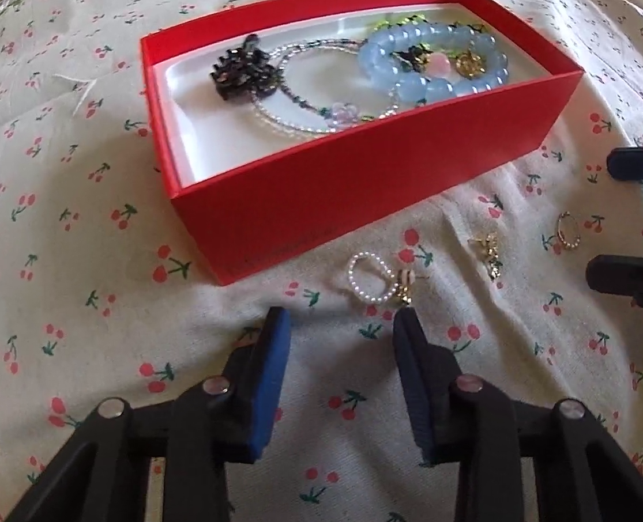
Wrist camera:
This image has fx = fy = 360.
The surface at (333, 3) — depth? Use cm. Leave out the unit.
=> 13.3
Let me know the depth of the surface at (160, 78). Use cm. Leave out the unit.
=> 11.6
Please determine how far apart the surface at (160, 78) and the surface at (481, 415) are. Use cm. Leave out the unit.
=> 15.2
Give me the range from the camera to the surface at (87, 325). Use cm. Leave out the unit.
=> 11.4
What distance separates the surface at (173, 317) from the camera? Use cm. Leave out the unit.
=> 11.7
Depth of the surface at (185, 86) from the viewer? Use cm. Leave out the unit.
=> 12.0
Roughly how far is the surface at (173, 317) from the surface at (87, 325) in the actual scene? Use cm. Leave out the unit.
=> 3.8
